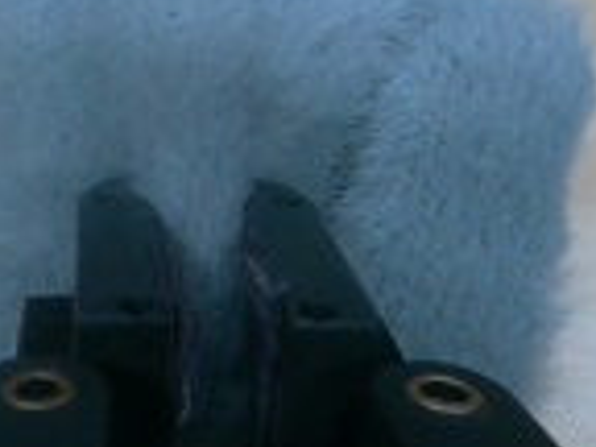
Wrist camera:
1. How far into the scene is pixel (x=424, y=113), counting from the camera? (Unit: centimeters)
11.1 centimeters.
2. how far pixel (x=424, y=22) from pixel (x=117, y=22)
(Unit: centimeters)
3.8 centimeters.
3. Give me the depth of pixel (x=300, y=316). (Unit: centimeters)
7.7 centimeters.
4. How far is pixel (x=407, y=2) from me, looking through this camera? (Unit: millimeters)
115 millimeters.
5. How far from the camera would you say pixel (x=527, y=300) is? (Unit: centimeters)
11.0 centimeters.
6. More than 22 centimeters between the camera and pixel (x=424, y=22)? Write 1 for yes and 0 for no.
0
